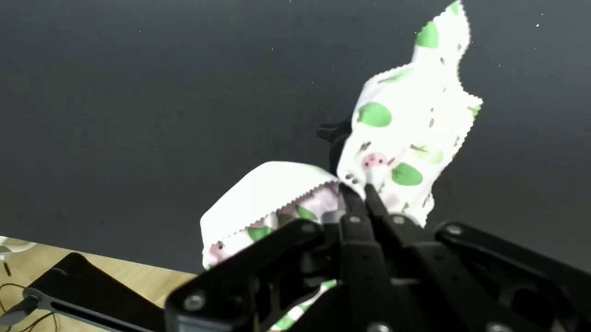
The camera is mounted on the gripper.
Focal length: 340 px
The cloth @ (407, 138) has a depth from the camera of 173 millimetres.
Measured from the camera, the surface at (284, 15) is 372 millimetres away.
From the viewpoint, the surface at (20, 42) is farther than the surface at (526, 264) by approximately 326 millimetres.
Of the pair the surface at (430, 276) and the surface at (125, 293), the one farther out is the surface at (125, 293).
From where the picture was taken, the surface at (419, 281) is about 96 millimetres away.
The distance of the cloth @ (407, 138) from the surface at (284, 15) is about 260 millimetres.
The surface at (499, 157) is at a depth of 391 millimetres.
